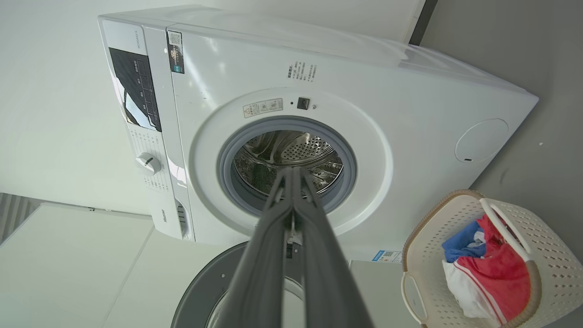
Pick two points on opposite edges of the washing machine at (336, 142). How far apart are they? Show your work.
True size ≈ 81.8 cm
Opposite edges: (122, 113), (487, 163)
Size in the image = √((487 - 122)² + (163 - 113)²) = 368 px
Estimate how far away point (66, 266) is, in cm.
128.6
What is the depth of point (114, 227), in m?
1.522
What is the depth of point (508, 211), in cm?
37.1
